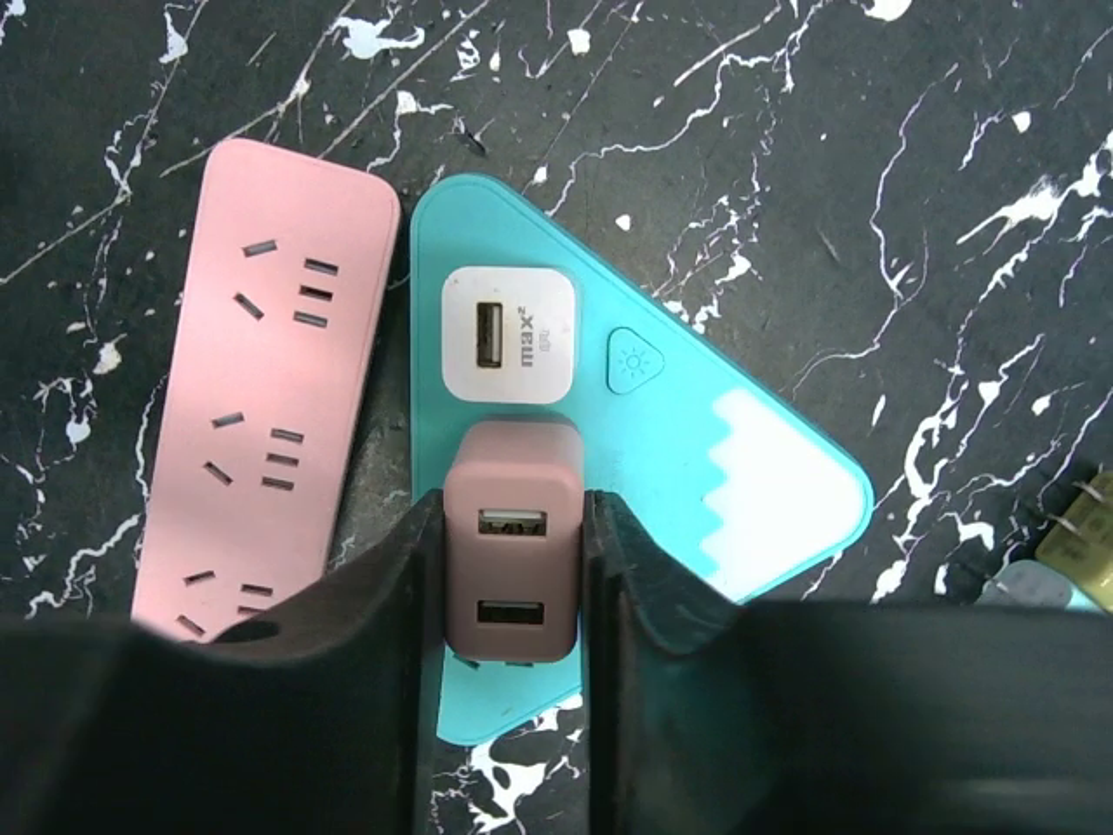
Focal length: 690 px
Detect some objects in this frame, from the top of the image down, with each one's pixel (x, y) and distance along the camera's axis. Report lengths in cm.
pink power strip: [286, 280]; 15.9 cm
white USB charger: [508, 334]; 13.0 cm
turquoise triangular power strip: [720, 472]; 16.9 cm

